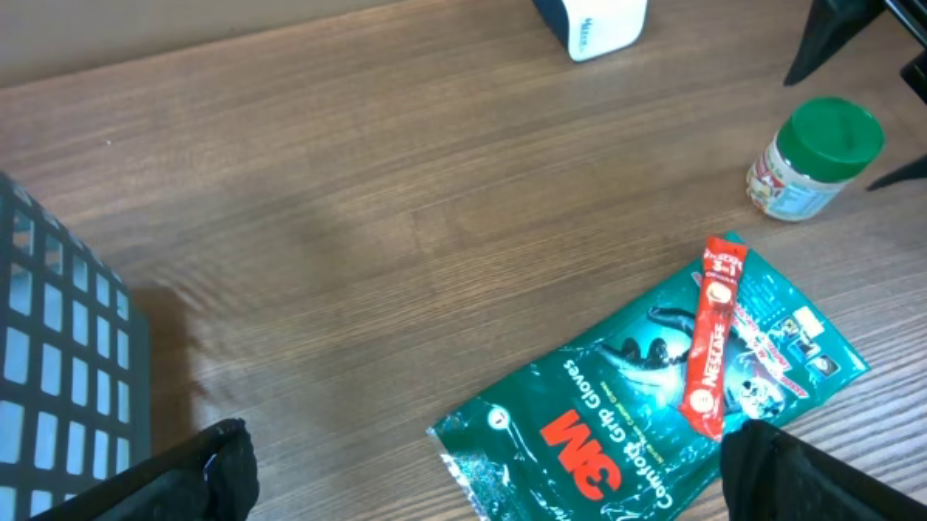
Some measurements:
Operator: In camera terms, does the TCP go up or down to point at the green pouch?
Robot: down
Operator: Give the two-axis move, ignoring depth, that centers the gripper on the green lid. Use cm. Number only. Positive means right and down.
Robot: (+23.8, -0.1)
Operator: The green pouch — left of the gripper or not?
Robot: No.
